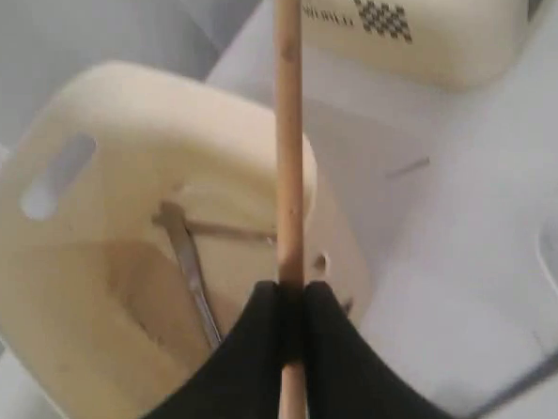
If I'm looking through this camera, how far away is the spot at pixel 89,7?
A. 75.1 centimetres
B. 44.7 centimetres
B.
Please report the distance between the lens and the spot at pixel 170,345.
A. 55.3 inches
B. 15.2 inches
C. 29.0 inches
B.
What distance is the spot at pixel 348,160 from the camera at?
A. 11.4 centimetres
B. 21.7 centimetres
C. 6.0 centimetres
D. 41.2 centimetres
D.
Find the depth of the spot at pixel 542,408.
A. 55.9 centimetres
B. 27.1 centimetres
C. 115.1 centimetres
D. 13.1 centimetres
B.
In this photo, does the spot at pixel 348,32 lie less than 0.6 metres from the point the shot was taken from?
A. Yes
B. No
A.
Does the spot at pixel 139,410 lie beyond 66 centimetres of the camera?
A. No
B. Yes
A.
